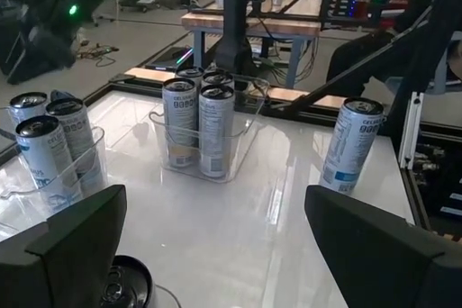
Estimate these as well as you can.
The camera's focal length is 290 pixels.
* **sideways move to the single can:** 9 in right
* **fingertip advance needed to reach the single can:** 13 in
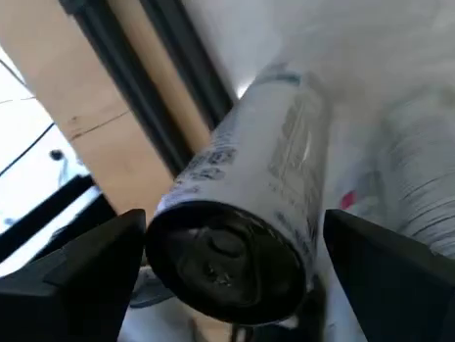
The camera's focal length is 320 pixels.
* **fingertip advance needed to reach the black frame rail seen at (179, 58):** 6 in
